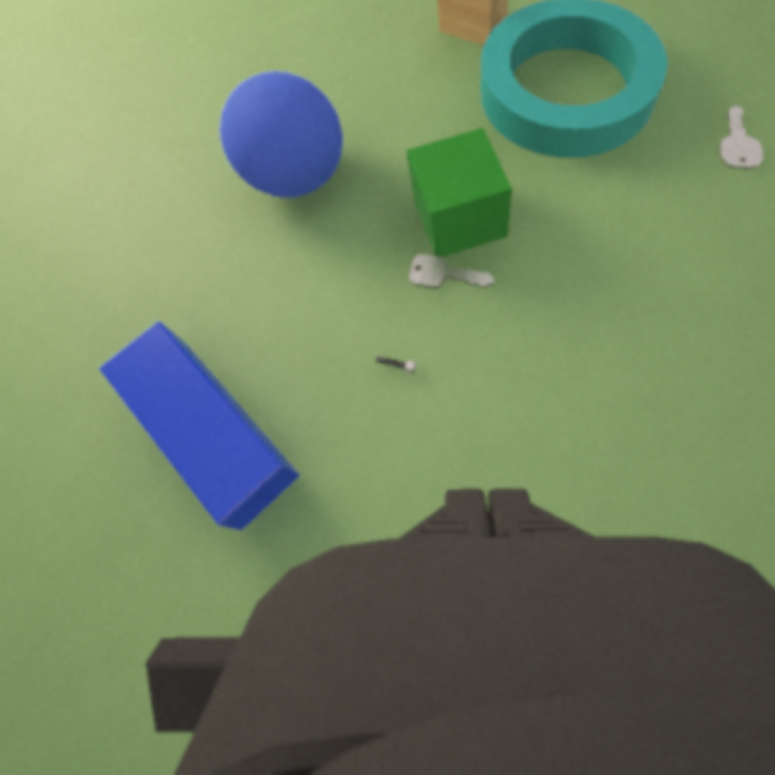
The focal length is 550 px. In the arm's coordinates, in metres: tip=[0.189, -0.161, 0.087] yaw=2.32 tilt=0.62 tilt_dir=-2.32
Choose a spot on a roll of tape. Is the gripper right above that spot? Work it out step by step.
Roll of tape: pixel (572, 33)
Going straight down, the gripper lands at: (481, 541)
Gap right in the image ≈ 0.072 m
Gap up in the image ≈ 0.310 m
Image right, in the arm's axes = (cos(yaw), sin(yaw)) = (cos(2.32), sin(2.32)) = (-0.681, 0.732)
Image up, in the arm's axes = (-sin(yaw), cos(yaw)) = (-0.732, -0.681)
Move = gap right * image right + gap up * image up = 0.072 * (-0.681, 0.732) + 0.310 * (-0.732, -0.681) = (-0.276, -0.158) m
Target = tip + move = (0.189, -0.161) + (-0.276, -0.158) = (-0.087, -0.319) m
Length of the move = sqrt((-0.276)^2 + (-0.158)^2) = 0.318 m
Lined up (within 0.02 m)? 0.318 >= 0.02, so no
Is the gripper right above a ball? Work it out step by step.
Ball: pixel (282, 133)
Going straight down, the gripper lands at: (481, 541)
Gap right in the image ≈ -0.094 m
Gap up in the image ≈ 0.193 m
Image right, in the arm's axes = (cos(yaw), sin(yaw)) = (cos(2.32), sin(2.32)) = (-0.681, 0.732)
Image up, in the arm's axes = (-sin(yaw), cos(yaw)) = (-0.732, -0.681)
Move = gap right * image right + gap up * image up = -0.094 * (-0.681, 0.732) + 0.193 * (-0.732, -0.681) = (-0.077, -0.200) m
Target = tip + move = (0.189, -0.161) + (-0.077, -0.200) = (0.112, -0.361) m
Length of the move = sqrt((-0.077)^2 + (-0.200)^2) = 0.214 m
Lined up (within 0.02 m)? 0.214 >= 0.02, so no
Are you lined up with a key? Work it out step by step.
Key: pixel (442, 273)
Going straight down, the gripper lands at: (481, 541)
Gap right in the image ≈ -0.016 m
Gap up in the image ≈ 0.139 m
Image right, in the arm's axes = (cos(yaw), sin(yaw)) = (cos(2.32), sin(2.32)) = (-0.681, 0.732)
Image up, in the arm's axes = (-sin(yaw), cos(yaw)) = (-0.732, -0.681)
Move = gap right * image right + gap up * image up = -0.016 * (-0.681, 0.732) + 0.139 * (-0.732, -0.681) = (-0.091, -0.106) m
Target = tip + move = (0.189, -0.161) + (-0.091, -0.106) = (0.098, -0.267) m
Length of the move = sqrt((-0.091)^2 + (-0.106)^2) = 0.140 m
Lined up (within 0.02 m)? 0.140 >= 0.02, so no
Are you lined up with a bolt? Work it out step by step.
Bolt: pixel (398, 364)
Going straight down, the gripper lands at: (481, 541)
Gap right in the image ≈ -0.039 m
Gap up in the image ≈ 0.086 m
Image right, in the arm's axes = (cos(yaw), sin(yaw)) = (cos(2.32), sin(2.32)) = (-0.681, 0.732)
Image up, in the arm's axes = (-sin(yaw), cos(yaw)) = (-0.732, -0.681)
Move = gap right * image right + gap up * image up = -0.039 * (-0.681, 0.732) + 0.086 * (-0.732, -0.681) = (-0.036, -0.087) m
Target = tip + move = (0.189, -0.161) + (-0.036, -0.087) = (0.153, -0.248) m
Length of the move = sqrt((-0.036)^2 + (-0.087)^2) = 0.094 m
Lined up (within 0.02 m)? 0.094 >= 0.02, so no
